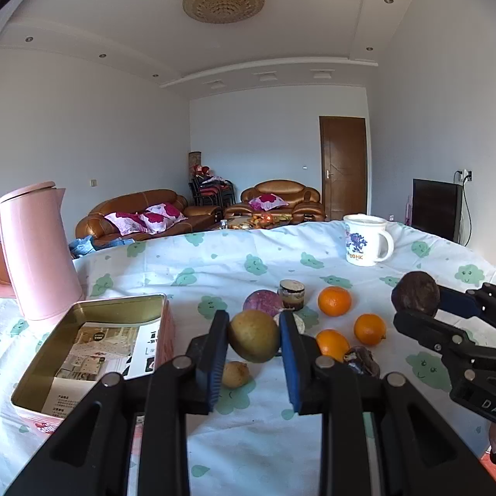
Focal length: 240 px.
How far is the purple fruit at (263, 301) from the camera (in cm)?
29.2
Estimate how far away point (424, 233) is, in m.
0.48
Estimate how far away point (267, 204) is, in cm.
352.0
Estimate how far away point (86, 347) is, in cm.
23.8
